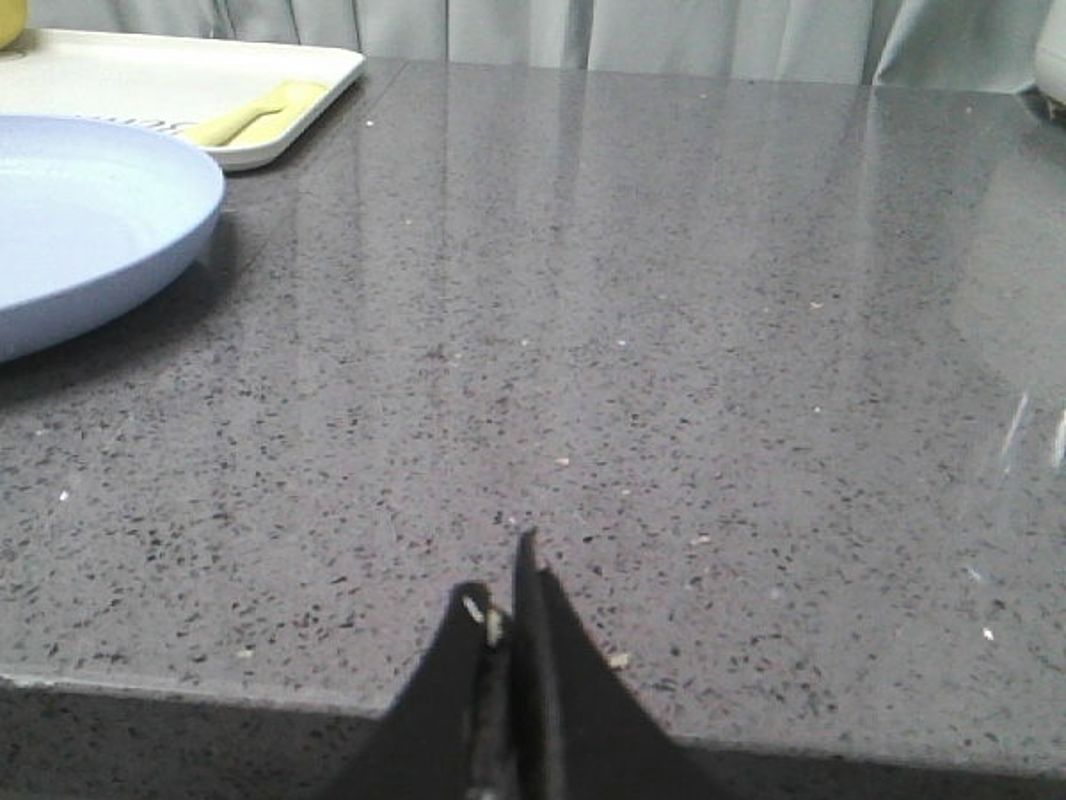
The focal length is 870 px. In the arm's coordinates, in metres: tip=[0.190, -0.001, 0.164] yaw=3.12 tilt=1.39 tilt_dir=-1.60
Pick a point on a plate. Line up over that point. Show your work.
Plate: pixel (64, 221)
Going straight down, the gripper lands: below the picture
Offset right in the picture ≈ -0.185 m
Offset up in the picture ≈ 0.277 m
Picture right, in the arm's axes = (cos(yaw), sin(yaw)) = (cos(3.12), sin(3.12)) = (-1.000, 0.022)
Picture up, in the arm's axes = (-sin(yaw), cos(yaw)) = (-0.022, -1.000)
Move = offset right × picture right + offset up × picture up = -0.185 × (-1.000, 0.022) + 0.277 × (-0.022, -1.000) = (0.179, -0.281) m
Target = tip + move = (0.190, -0.001) + (0.179, -0.281) = (0.369, -0.282) m
Length of the move = √(0.179² + (-0.281)²) = 0.333 m
Lined up before the move (within 0.02 m)? 0.333 ≥ 0.02, so no
